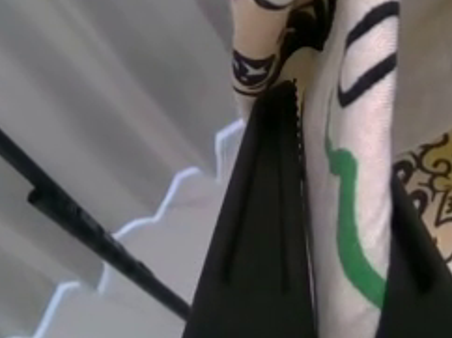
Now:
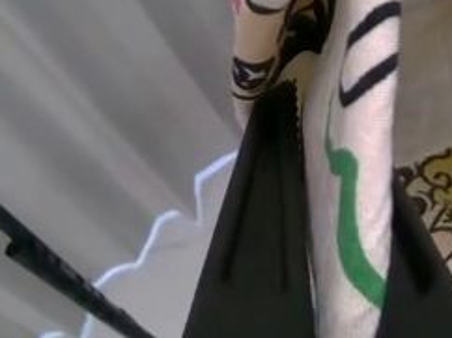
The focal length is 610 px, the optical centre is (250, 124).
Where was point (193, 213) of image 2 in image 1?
[213, 171]
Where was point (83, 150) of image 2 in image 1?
[105, 102]
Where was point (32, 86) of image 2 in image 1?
[57, 36]
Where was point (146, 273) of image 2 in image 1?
[164, 228]
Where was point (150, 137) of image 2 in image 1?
[173, 92]
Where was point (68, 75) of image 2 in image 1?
[92, 26]
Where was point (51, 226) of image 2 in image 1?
[71, 177]
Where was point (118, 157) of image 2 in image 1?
[140, 111]
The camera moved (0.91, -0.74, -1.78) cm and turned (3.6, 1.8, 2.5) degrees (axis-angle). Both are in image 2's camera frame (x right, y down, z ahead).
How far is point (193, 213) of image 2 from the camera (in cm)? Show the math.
Same point in image 1: (213, 171)
Lens distortion: small
With the camera's turn undone = (213, 171) rotated by (-3.6, -1.8, -2.5) degrees = (196, 212)
Parallax in x = 196 - 193 = 3 px, too small to triangulate
Depth ≈ 163.1 cm
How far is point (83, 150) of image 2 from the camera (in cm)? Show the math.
Same point in image 1: (105, 102)
Lens distortion: small
With the camera's turn undone = (105, 102) rotated by (-3.6, -1.8, -2.5) degrees = (85, 147)
Parallax in y = 147 - 150 = -3 px, too small to triangulate
Depth ≈ 142.2 cm
